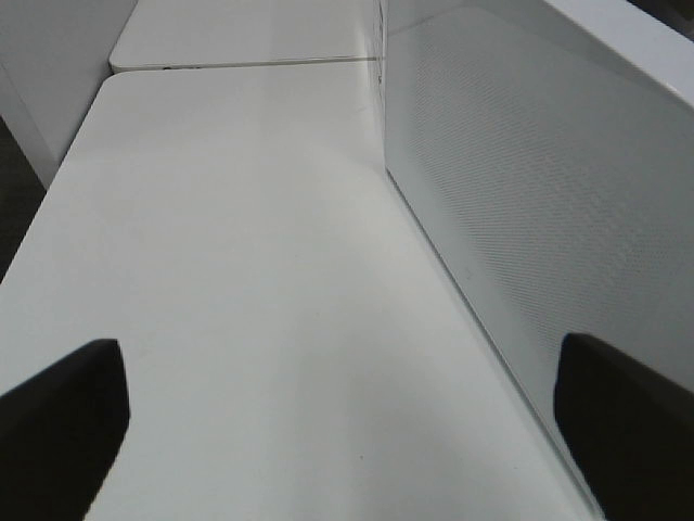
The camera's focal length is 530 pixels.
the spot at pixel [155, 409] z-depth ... 384 mm
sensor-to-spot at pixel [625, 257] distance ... 236 mm
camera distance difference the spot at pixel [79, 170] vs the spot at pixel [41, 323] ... 129 mm
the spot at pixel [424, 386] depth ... 387 mm
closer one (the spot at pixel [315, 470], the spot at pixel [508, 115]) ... The spot at pixel [508, 115]
